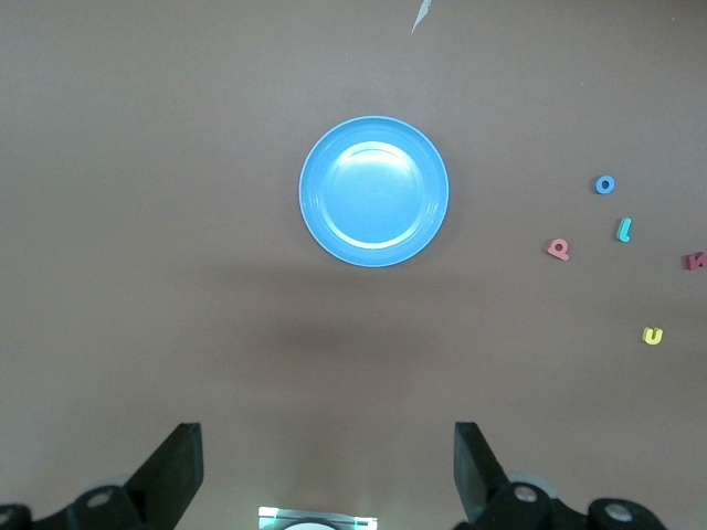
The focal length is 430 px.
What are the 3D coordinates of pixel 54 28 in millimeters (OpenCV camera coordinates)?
(-385, -308, 542)

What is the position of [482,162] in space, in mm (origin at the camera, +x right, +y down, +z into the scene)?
(170, -145, 581)

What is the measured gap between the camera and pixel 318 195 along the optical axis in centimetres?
57.7

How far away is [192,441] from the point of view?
142mm

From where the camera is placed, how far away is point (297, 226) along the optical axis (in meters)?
0.597

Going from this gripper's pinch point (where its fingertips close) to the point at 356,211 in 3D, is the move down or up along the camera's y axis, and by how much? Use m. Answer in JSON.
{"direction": "up", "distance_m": 0.142}

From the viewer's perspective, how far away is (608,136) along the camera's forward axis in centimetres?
57.5

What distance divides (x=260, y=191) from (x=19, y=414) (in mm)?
513

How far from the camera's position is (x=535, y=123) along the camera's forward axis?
1.869ft

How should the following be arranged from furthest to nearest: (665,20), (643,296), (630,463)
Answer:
(630,463) > (643,296) > (665,20)

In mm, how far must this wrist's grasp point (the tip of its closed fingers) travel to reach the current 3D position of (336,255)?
430

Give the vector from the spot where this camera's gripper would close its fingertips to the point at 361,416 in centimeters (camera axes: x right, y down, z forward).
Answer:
(1.8, 16.4, 49.2)

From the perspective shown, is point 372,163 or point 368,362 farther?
point 368,362

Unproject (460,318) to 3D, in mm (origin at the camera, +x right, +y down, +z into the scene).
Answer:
(151, 71, 626)

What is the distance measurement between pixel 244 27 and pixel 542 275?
0.525 metres

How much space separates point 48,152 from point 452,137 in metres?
0.546

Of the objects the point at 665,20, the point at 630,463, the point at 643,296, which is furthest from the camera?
the point at 630,463

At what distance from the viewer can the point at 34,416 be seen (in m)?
0.654

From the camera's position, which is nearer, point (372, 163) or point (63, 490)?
point (372, 163)

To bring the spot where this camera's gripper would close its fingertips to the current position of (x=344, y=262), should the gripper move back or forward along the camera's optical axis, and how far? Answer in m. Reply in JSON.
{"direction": "forward", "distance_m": 0.444}

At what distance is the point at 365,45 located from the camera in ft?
1.798

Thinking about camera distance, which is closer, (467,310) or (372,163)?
(372,163)

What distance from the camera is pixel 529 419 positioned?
26.03 inches

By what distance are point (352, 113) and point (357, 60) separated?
6.6 cm

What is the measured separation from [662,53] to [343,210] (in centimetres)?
46.3

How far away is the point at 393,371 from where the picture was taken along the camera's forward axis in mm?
641

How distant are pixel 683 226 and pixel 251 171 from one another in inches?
24.11
